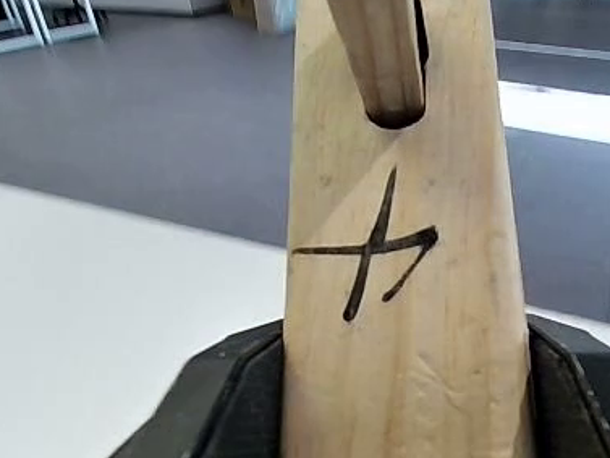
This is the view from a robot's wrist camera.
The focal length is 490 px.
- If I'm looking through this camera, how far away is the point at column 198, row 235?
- 49.1 cm
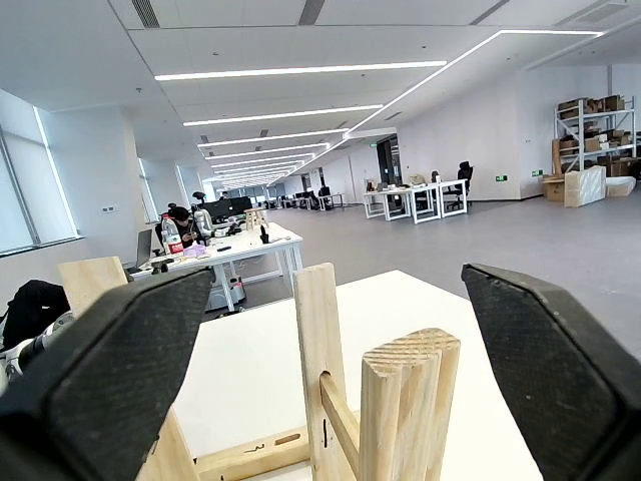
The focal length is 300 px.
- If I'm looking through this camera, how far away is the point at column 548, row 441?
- 6.2 cm
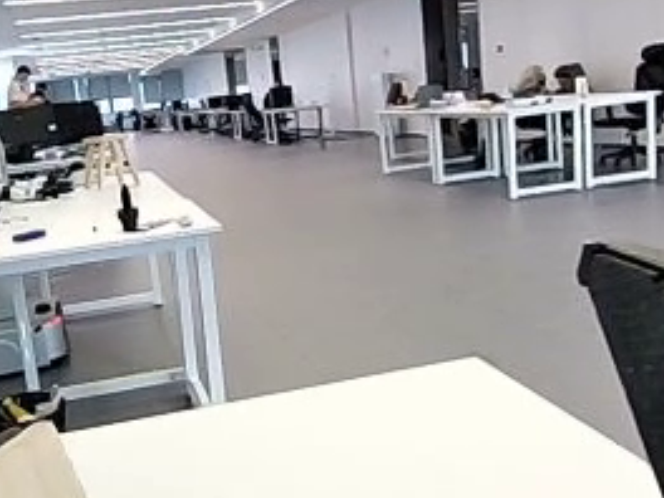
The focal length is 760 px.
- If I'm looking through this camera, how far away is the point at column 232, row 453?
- 78.0 cm
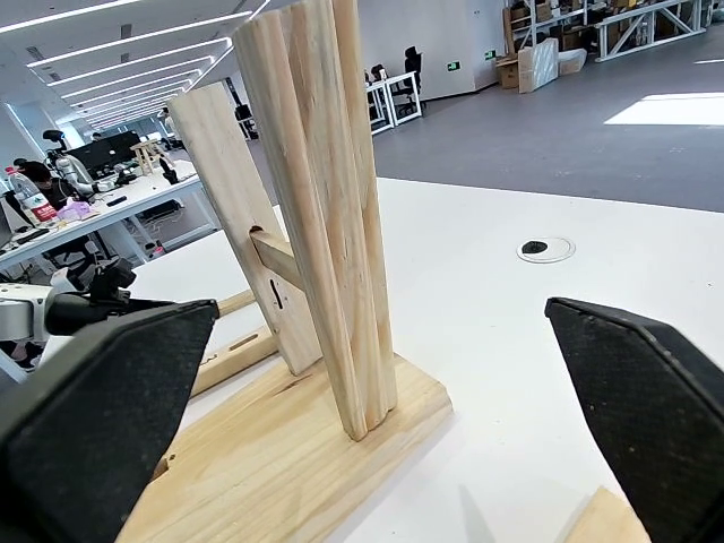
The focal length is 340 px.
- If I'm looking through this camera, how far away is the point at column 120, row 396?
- 6.2 cm
